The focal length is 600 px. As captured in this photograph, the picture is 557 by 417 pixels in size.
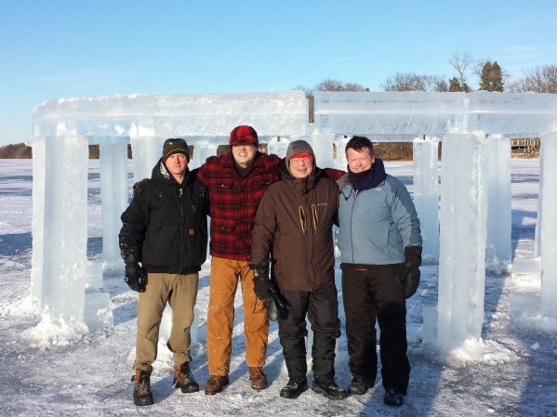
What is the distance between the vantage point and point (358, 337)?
4.27 m

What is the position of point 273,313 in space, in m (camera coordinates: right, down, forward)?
(-0.03, 0.71, 4.05)

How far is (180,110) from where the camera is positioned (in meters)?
5.10

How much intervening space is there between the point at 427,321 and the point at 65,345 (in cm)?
331

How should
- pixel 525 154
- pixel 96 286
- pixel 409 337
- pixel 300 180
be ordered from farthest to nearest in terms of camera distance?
pixel 525 154 > pixel 96 286 > pixel 409 337 > pixel 300 180

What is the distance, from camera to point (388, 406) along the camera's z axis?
13.4 feet

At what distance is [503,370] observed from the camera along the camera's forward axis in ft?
15.8

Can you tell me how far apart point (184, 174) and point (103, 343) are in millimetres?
2272

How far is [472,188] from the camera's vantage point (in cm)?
508

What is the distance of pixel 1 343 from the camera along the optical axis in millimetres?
5667

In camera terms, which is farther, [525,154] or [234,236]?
[525,154]

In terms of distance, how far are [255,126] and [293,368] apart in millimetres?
1984

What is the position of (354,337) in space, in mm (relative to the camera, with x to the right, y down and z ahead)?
(544, 922, 4289)

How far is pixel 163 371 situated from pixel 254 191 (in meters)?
1.75

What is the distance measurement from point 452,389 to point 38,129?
4552mm

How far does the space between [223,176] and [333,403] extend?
5.70 ft

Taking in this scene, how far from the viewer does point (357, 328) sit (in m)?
4.26

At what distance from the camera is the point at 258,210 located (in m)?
4.09

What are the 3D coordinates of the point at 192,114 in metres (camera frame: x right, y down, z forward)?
(-0.73, -0.79, 5.09)

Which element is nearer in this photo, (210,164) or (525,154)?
(210,164)

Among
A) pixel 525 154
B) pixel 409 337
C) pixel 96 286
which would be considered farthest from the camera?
pixel 525 154

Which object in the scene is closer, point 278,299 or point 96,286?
point 278,299

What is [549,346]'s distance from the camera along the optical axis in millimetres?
5358
